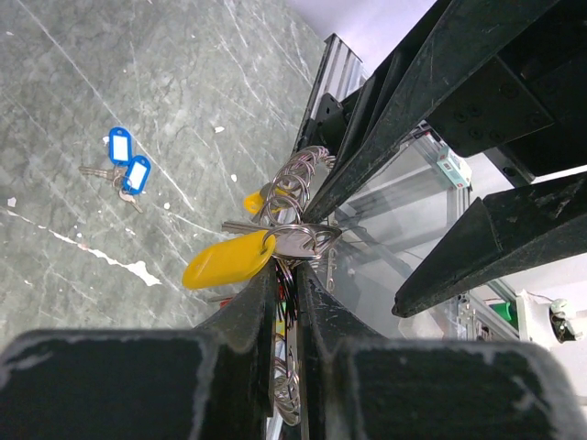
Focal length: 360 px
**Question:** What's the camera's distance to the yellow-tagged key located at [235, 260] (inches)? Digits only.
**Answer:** 5.2

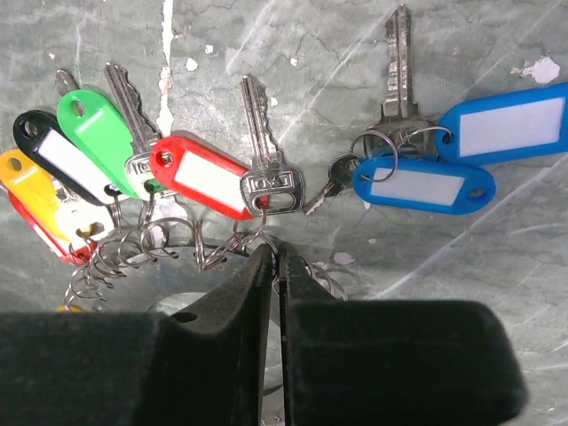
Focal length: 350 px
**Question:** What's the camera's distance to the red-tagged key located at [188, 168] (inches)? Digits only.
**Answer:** 5.4

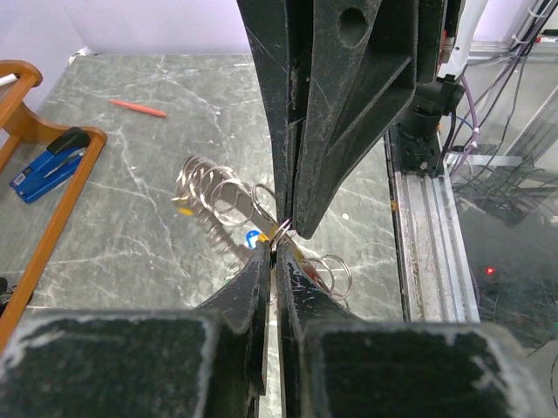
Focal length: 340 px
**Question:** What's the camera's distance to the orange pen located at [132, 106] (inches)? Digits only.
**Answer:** 27.6

